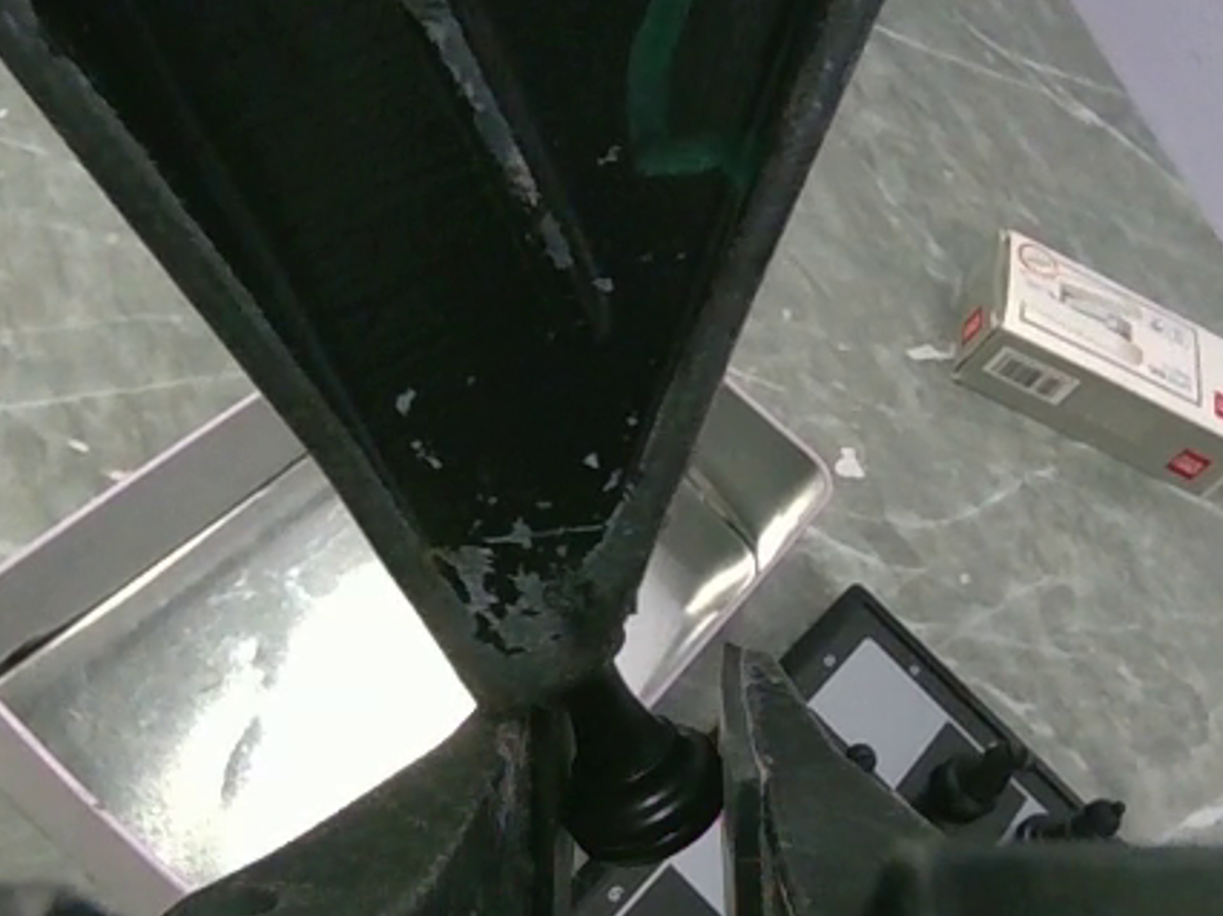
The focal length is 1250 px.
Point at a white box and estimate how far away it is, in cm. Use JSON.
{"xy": [1080, 354], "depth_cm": 44.6}
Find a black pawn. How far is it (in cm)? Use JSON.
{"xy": [971, 779], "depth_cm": 33.6}
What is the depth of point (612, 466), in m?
0.104
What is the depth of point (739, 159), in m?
0.094
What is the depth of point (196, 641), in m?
0.298
